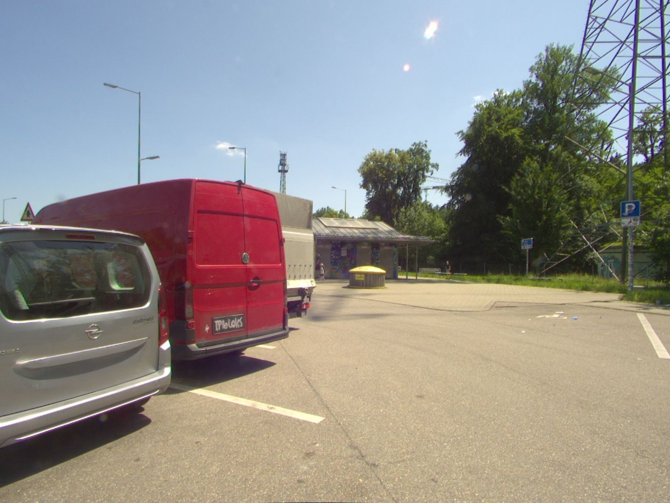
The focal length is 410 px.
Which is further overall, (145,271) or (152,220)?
(152,220)

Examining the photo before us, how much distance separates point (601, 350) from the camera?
7285 millimetres

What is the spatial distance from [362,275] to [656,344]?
1390cm

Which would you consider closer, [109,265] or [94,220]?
[109,265]

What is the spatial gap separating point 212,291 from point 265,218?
139 centimetres

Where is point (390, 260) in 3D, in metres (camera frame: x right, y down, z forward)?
(4.04, 0.61, 30.72)

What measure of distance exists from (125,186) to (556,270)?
172ft

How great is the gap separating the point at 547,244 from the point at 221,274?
3275cm

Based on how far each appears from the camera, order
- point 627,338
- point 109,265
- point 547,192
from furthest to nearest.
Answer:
point 547,192, point 627,338, point 109,265

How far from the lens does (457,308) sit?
45.3ft

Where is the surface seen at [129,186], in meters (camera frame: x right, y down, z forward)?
(-2.90, -0.87, 5.66)

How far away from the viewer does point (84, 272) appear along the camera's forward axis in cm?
329

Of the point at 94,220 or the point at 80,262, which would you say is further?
the point at 94,220

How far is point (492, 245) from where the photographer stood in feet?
163

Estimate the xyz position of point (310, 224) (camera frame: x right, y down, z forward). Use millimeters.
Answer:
(-587, -594, 9565)

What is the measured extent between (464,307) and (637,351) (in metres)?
6.97

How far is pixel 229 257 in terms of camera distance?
17.2ft

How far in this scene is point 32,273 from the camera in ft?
10.5

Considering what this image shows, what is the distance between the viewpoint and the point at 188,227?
485 centimetres

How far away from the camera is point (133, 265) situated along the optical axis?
3785 mm

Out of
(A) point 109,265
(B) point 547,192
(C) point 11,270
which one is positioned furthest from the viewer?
(B) point 547,192

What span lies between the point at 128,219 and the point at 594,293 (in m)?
20.6

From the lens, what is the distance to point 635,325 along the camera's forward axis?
34.0 ft
